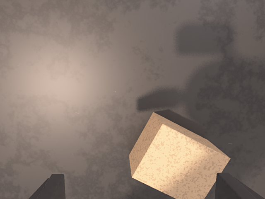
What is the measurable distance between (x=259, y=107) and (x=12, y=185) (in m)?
0.377

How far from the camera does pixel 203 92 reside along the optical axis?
0.284 meters

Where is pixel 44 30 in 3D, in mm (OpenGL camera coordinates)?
(-116, 91, -254)

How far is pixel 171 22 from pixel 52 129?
0.219 metres

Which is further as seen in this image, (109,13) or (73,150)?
(73,150)

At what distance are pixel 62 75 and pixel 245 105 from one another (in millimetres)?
256

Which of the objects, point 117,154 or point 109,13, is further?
point 117,154

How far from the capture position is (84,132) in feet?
0.920

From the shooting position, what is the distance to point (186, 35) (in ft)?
0.883

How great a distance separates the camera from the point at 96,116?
278mm

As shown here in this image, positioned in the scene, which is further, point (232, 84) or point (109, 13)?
point (232, 84)

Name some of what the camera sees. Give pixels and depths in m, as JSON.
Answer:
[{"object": "box", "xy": [175, 160], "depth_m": 0.232}]

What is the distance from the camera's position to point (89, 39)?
0.260 metres

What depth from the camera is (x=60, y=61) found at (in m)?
0.262

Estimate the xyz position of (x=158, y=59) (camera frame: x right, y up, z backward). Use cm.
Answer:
(3.4, 5.4, -27.2)

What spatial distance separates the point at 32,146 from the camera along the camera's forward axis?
27.8 centimetres

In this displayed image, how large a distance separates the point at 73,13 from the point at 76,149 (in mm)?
187

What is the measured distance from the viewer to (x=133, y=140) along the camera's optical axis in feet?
0.944
